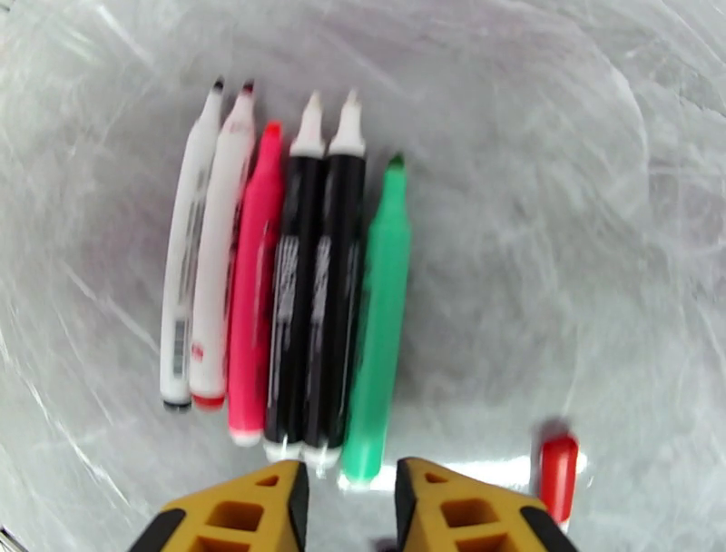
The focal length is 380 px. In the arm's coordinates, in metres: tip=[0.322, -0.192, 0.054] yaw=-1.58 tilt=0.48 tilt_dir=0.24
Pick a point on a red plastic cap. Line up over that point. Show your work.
Red plastic cap: pixel (558, 457)
Where the gripper would land: (375, 425)
Error right in the picture ≈ 0.072 m
Error up in the picture ≈ -0.016 m
Picture right, in the arm's axes = (cos(yaw), sin(yaw)) = (cos(-1.58), sin(-1.58)) = (-0.009, -1.000)
Picture up, in the arm's axes = (-sin(yaw), cos(yaw)) = (1.000, -0.009)
Move = error right × picture right + error up × picture up = 0.072 × (-0.009, -1.000) + (-0.016) × (1.000, -0.009) = (-0.017, -0.072) m
New position = tip + move = (0.322, -0.192) + (-0.017, -0.072) = (0.305, -0.264) m
Distance to move = √((-0.017)² + (-0.072)²) = 0.074 m
Lined up already (within 0.02 m)? 0.074 ≥ 0.02, so no
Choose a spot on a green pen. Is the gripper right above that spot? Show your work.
Green pen: pixel (389, 234)
Where the gripper would land: (375, 425)
Error right in the picture ≈ 0.005 m
Error up in the picture ≈ 0.065 m
Picture right, in the arm's axes = (cos(yaw), sin(yaw)) = (cos(-1.58), sin(-1.58)) = (-0.009, -1.000)
Picture up, in the arm's axes = (-sin(yaw), cos(yaw)) = (1.000, -0.009)
Move = error right × picture right + error up × picture up = 0.005 × (-0.009, -1.000) + 0.065 × (1.000, -0.009) = (0.065, -0.006) m
New position = tip + move = (0.322, -0.192) + (0.065, -0.006) = (0.387, -0.198) m
Distance to move = √(0.065² + (-0.006)²) = 0.065 m
Lined up (within 0.02 m)? 0.065 ≥ 0.02, so no
